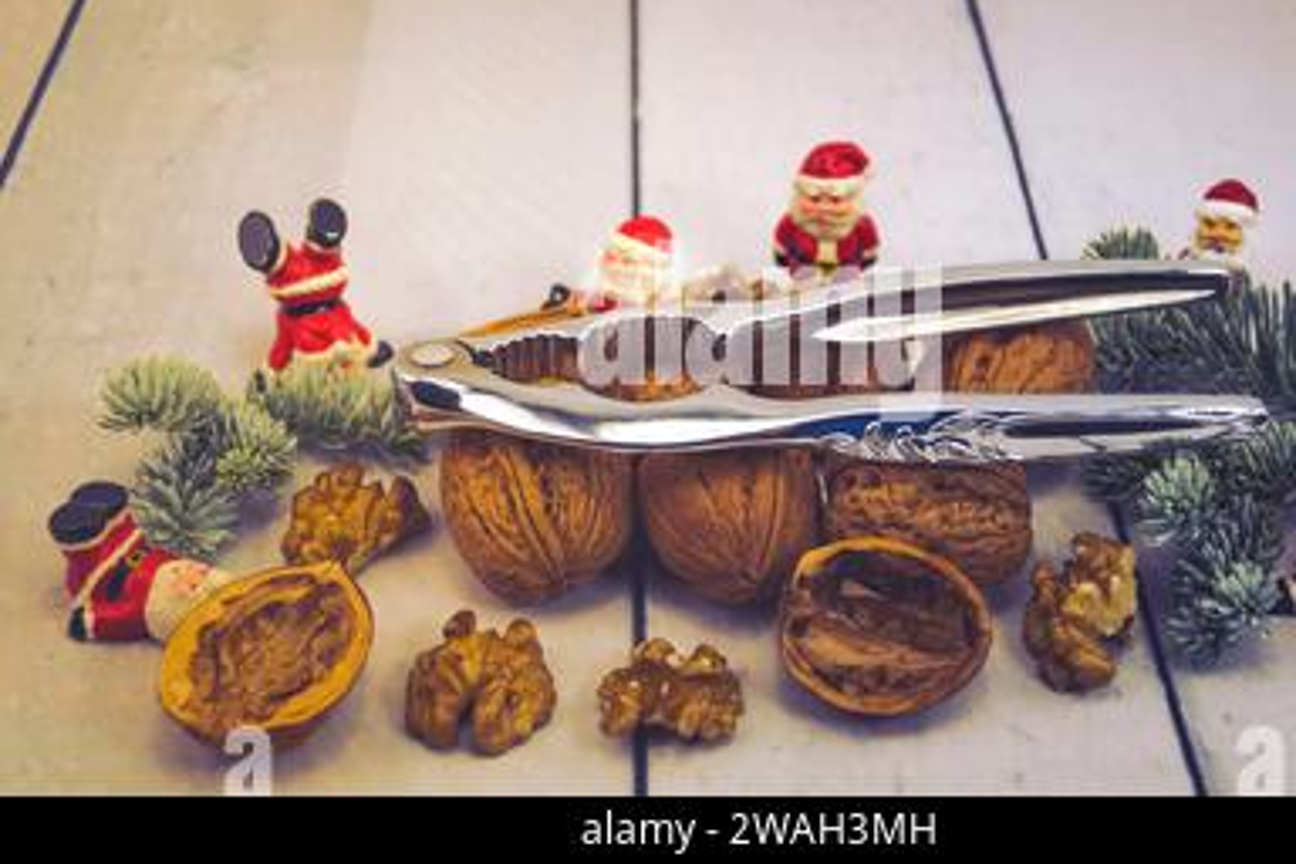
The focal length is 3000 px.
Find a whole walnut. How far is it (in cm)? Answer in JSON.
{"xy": [936, 511], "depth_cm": 54.9}
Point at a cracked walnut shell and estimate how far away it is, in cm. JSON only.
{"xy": [882, 626], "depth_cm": 54.4}
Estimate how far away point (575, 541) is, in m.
0.549
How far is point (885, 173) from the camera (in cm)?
67.8
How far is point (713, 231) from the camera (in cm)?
65.8
